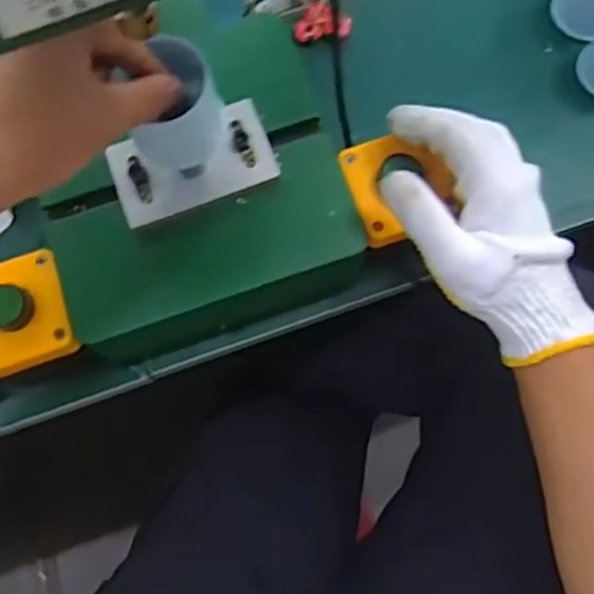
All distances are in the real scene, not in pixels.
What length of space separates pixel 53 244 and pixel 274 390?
9.68 inches

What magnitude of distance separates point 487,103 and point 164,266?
289mm

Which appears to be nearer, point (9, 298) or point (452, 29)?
point (9, 298)

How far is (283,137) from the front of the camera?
17.48 inches

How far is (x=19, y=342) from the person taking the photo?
42.7cm

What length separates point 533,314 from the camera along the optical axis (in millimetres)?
413

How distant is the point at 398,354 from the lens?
0.560 meters

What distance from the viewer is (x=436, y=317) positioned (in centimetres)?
53.5

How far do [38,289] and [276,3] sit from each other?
306mm

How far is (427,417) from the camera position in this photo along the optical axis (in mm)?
551

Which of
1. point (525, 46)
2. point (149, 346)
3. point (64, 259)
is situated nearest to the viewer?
point (64, 259)

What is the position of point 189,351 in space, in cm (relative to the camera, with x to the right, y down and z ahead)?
(-7.7, 3.8, 49.4)

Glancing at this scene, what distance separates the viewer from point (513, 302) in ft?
1.347

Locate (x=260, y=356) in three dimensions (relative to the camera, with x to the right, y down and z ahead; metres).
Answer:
(-0.033, 0.052, 0.615)

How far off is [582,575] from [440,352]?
17.9cm

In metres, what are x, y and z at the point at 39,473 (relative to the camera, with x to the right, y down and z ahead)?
(-0.461, 0.315, 1.244)

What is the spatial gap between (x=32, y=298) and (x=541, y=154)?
38.3 centimetres

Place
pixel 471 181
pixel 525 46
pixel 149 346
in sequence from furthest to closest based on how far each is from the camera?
pixel 525 46
pixel 149 346
pixel 471 181

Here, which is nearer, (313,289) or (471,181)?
(471,181)

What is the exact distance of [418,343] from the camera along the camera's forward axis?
0.549 metres

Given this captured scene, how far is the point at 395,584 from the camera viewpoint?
55.4 cm

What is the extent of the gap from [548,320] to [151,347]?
264 millimetres

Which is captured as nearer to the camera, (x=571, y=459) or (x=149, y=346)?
(x=571, y=459)
